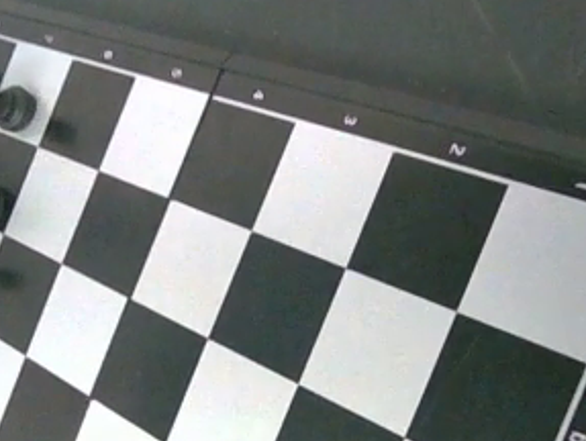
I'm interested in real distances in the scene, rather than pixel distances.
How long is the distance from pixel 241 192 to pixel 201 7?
0.080 m

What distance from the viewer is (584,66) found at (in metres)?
0.197

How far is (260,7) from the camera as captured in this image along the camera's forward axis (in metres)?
0.256

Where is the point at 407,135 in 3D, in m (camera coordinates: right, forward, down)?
(0.028, 0.200, -0.021)

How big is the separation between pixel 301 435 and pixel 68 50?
15.7 cm

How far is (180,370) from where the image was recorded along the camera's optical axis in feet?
0.714

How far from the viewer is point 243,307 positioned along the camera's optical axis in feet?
0.695

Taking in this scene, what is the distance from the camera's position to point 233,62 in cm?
23.6

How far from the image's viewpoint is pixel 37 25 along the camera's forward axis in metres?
0.287

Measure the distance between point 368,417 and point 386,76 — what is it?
95 millimetres

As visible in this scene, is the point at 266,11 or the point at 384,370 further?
the point at 266,11

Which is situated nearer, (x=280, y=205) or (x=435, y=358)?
(x=435, y=358)

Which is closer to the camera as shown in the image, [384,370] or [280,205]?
[384,370]

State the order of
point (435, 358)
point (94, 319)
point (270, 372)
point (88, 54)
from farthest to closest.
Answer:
1. point (88, 54)
2. point (94, 319)
3. point (270, 372)
4. point (435, 358)

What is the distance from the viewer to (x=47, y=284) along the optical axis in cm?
25.3

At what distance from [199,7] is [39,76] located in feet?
0.197

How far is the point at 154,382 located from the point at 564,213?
0.118m

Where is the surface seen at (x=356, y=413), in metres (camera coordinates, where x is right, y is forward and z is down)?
(0.015, 0.188, 0.046)

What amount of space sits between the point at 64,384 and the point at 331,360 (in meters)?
0.091

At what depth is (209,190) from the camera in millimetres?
228

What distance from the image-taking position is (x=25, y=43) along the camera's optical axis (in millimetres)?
288

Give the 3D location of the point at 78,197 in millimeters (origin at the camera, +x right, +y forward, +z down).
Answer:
(-67, 255, -7)

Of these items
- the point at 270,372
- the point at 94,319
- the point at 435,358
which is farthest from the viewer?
the point at 94,319
